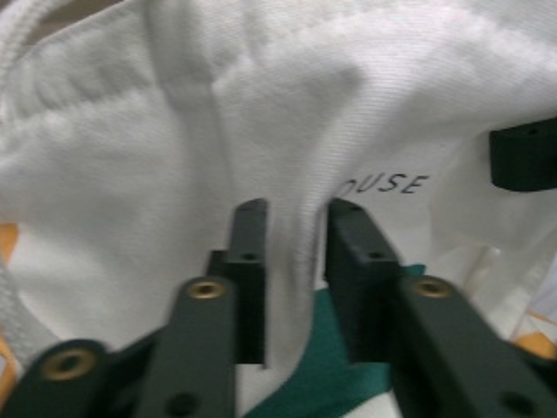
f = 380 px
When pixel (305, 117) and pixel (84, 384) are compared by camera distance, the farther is pixel (305, 117).
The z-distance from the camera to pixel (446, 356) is 0.055 meters.
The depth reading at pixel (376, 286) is 0.076 meters.
